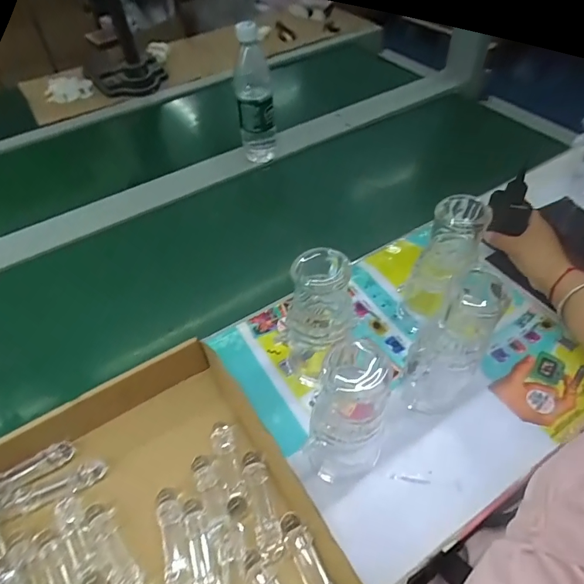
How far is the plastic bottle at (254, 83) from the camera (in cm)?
70.1
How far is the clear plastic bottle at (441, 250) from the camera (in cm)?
48.0
